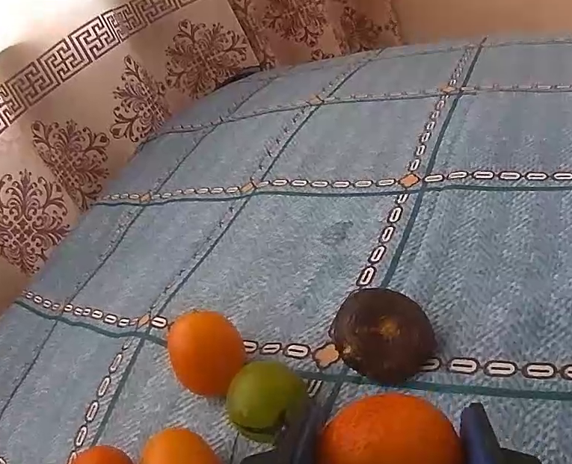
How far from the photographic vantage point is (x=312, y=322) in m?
0.223

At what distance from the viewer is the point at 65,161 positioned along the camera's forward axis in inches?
21.85

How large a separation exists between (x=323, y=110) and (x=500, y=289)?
261 mm

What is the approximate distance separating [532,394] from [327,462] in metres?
0.094

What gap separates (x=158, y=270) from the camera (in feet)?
1.040

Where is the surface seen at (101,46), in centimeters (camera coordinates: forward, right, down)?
(51.0, -23.8, -23.3)

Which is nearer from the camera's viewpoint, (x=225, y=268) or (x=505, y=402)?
(x=505, y=402)

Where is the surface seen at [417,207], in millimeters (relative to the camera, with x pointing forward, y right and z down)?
(257, 75, -15)

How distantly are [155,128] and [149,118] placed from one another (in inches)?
0.67

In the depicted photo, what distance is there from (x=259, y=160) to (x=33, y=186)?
10.37 inches

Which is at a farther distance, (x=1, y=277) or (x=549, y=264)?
(x=1, y=277)

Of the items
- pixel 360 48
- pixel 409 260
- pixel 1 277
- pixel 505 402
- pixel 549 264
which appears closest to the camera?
pixel 505 402

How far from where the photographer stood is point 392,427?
9.8 centimetres

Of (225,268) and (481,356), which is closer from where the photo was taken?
(481,356)

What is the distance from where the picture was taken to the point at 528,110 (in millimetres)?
289

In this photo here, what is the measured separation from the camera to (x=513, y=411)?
145 millimetres

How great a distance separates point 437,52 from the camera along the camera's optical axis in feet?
1.460

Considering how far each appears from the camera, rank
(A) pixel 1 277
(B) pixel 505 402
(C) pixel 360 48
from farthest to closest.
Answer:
1. (C) pixel 360 48
2. (A) pixel 1 277
3. (B) pixel 505 402

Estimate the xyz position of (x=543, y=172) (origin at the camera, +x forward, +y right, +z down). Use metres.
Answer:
(0.234, 0.146, -0.039)

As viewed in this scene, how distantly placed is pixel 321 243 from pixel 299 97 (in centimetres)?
23.2

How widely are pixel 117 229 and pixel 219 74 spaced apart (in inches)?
14.72

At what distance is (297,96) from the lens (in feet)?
1.495

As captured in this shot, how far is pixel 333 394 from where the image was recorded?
0.187 m
